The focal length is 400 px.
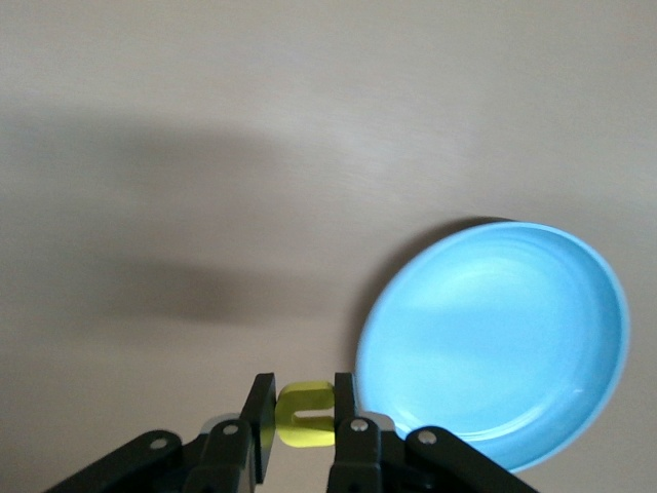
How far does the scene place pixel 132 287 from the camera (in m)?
0.26

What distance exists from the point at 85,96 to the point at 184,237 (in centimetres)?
9.8

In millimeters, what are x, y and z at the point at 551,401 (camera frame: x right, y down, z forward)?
(171, 119, 305)

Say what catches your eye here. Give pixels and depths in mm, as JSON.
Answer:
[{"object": "yellow letter", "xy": [304, 415], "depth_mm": 159}, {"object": "blue plate", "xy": [494, 344], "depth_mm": 294}]

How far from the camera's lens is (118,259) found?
0.823 ft

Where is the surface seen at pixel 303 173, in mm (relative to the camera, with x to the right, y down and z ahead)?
(-17, -48, 253)

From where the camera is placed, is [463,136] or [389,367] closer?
[463,136]

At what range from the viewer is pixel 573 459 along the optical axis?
33.5 cm

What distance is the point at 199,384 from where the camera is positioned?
0.28 meters

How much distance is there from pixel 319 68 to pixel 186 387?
230 millimetres

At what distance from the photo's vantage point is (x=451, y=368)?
294 millimetres

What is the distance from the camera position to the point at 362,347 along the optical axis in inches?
10.26

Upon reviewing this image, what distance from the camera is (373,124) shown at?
25.1 cm

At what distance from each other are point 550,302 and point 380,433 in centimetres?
23.0

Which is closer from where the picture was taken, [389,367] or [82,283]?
[82,283]

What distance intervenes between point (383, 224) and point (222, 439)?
18.3cm

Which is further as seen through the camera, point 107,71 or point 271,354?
point 271,354

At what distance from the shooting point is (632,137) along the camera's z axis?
10.78 inches
